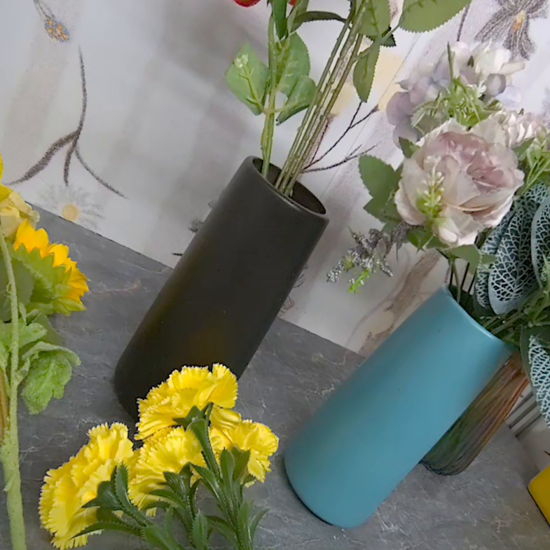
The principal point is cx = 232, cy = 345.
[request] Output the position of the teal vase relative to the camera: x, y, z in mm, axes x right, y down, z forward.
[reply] (105, 59, 374)
